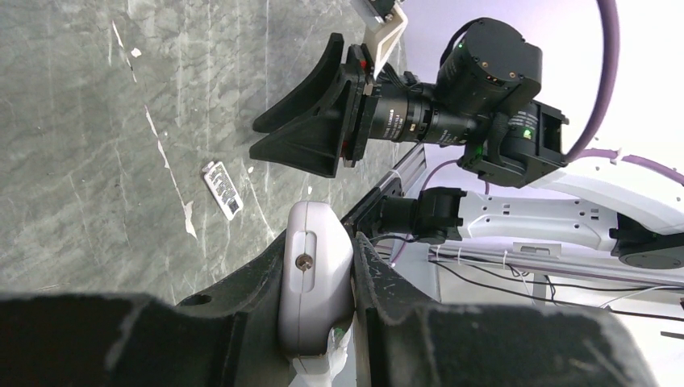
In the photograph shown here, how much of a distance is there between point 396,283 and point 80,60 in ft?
0.820

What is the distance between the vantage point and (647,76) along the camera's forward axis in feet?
1.954

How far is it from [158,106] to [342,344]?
0.245 meters

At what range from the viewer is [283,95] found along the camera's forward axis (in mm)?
398

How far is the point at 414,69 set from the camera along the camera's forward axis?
0.764m

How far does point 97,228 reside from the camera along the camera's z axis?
0.235m

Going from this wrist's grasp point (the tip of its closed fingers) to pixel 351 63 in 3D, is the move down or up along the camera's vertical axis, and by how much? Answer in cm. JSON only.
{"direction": "up", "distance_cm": 12.3}

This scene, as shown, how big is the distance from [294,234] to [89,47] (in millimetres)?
220

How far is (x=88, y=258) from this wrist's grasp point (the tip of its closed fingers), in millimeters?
185

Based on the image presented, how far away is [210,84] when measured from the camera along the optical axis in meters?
0.310

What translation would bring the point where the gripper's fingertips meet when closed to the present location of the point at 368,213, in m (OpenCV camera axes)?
(0.051, 0.011, 0.427)

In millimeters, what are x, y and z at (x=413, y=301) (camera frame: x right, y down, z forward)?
(17, 25, 83)

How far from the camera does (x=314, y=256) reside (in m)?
0.105

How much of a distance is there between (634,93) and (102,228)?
0.809 m

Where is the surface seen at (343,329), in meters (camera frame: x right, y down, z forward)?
(0.001, 0.039, 0.102)

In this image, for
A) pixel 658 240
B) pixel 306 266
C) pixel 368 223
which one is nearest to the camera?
pixel 306 266

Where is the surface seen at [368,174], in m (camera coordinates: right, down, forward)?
(0.046, -0.036, 0.594)

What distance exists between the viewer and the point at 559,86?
0.659 m

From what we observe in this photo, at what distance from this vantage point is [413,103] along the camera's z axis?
30.2cm

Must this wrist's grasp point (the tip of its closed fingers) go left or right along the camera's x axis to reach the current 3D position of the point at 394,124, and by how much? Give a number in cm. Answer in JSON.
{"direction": "right", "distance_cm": 5.3}

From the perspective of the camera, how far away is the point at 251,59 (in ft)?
1.158

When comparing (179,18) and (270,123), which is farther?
(270,123)

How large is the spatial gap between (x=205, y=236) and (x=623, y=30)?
0.732 metres

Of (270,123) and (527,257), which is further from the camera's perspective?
(527,257)

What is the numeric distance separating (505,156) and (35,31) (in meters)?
0.349

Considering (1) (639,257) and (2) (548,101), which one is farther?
(2) (548,101)

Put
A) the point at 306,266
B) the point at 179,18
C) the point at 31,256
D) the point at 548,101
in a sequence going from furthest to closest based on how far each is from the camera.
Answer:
the point at 548,101, the point at 179,18, the point at 31,256, the point at 306,266
